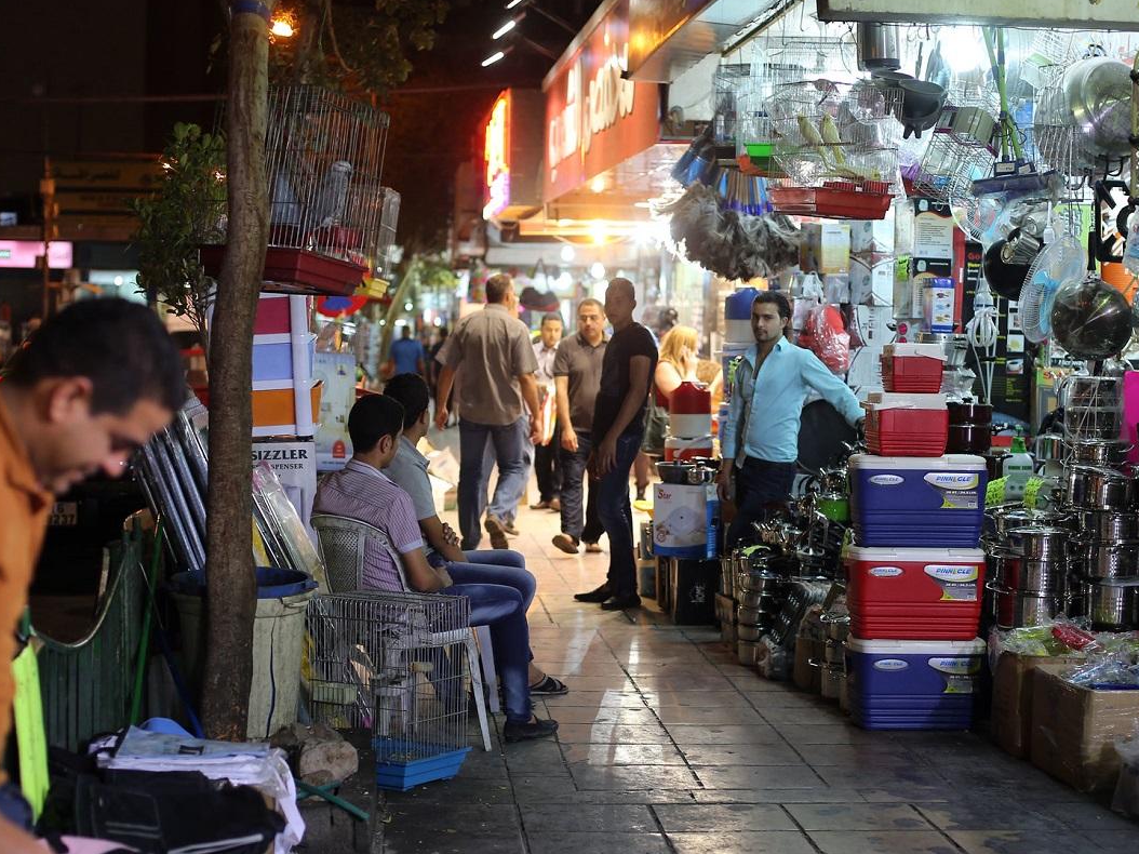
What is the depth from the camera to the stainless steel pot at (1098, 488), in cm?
762.1
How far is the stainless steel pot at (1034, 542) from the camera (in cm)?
735.5
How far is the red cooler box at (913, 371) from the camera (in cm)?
729.7
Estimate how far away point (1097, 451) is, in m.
8.086
